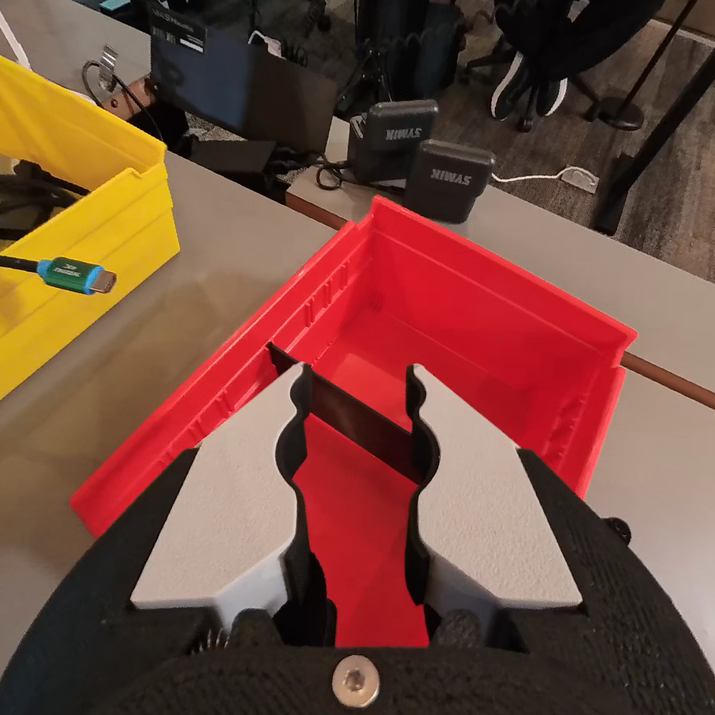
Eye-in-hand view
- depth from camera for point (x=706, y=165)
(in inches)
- Approx. 79.4 inches
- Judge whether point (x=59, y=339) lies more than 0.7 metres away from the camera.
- No
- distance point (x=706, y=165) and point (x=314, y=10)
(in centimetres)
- Approx. 188.9 centimetres
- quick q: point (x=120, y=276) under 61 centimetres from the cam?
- Yes
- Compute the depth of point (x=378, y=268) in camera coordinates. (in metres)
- Approx. 0.358 metres
